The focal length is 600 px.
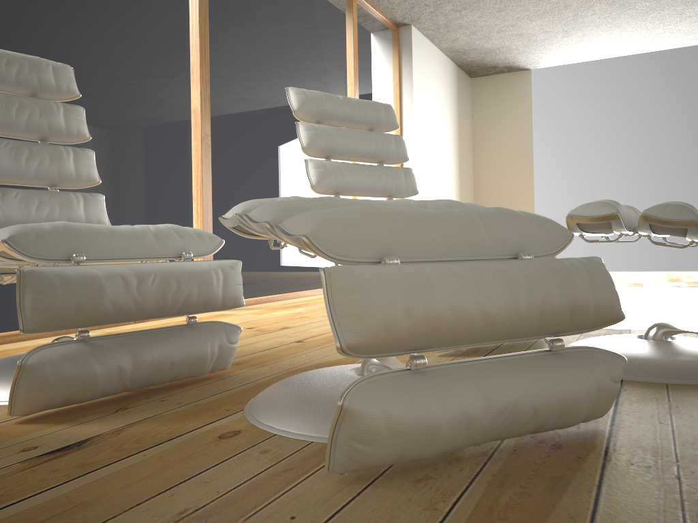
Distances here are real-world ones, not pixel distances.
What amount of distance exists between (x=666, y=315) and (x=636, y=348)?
51.6 inches

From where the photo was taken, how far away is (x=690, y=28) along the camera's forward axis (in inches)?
237

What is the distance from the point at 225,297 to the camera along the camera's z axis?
1486 millimetres

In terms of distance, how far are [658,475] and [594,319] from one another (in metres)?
0.26

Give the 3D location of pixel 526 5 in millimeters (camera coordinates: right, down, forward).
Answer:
(1571, -2110, 5345)

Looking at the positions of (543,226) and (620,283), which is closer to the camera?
(543,226)

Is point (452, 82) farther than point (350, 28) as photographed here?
Yes

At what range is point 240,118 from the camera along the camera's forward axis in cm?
357

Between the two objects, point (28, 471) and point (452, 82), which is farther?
point (452, 82)

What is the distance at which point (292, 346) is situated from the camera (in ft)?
6.66

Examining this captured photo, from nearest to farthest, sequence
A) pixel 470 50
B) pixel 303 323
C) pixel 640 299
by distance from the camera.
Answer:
pixel 303 323
pixel 640 299
pixel 470 50

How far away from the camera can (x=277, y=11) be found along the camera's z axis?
3.94 metres

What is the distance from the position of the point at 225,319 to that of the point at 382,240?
2.07 metres

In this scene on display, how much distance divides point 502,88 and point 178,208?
546 centimetres

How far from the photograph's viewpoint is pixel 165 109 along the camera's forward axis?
301cm

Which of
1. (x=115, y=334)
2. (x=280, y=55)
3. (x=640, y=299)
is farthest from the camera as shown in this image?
(x=280, y=55)

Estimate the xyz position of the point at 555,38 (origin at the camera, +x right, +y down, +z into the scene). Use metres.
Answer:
(2.13, -2.11, 6.23)

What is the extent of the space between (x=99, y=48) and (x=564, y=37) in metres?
5.01

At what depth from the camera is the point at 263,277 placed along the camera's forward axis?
374 cm

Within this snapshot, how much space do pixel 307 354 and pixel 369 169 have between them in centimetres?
87

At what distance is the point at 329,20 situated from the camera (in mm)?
4592

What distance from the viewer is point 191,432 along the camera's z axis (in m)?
1.09

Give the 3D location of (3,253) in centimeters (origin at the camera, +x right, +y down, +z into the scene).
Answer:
(-70, 2, 122)
